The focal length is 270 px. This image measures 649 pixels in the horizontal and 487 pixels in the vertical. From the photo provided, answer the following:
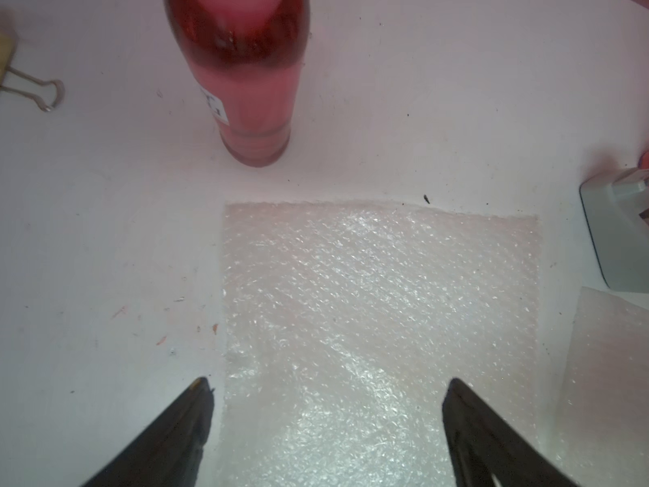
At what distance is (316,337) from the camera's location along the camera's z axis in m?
0.234

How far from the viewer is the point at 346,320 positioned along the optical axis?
0.785ft

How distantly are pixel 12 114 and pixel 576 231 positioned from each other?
50.6 cm

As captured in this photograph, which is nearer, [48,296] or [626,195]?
[48,296]

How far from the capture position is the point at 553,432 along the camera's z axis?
283 millimetres

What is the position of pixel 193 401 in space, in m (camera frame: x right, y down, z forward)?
(-0.039, 0.045, 0.082)

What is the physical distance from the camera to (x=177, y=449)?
75 mm

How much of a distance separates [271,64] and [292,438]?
0.829 feet

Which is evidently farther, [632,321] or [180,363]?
[632,321]

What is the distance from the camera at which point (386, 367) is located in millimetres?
247

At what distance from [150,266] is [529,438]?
1.268 feet

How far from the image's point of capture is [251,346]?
0.736ft

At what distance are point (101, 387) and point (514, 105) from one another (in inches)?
17.01

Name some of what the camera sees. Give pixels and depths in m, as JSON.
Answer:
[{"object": "grey tape dispenser", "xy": [641, 236], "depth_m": 0.267}, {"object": "bubble wrap sheet", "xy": [380, 315], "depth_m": 0.246}]

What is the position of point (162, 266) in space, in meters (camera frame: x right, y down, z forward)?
(-0.126, 0.016, 0.212)

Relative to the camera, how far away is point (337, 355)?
0.238 m

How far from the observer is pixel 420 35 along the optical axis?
25.3 centimetres

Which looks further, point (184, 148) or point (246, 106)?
point (184, 148)
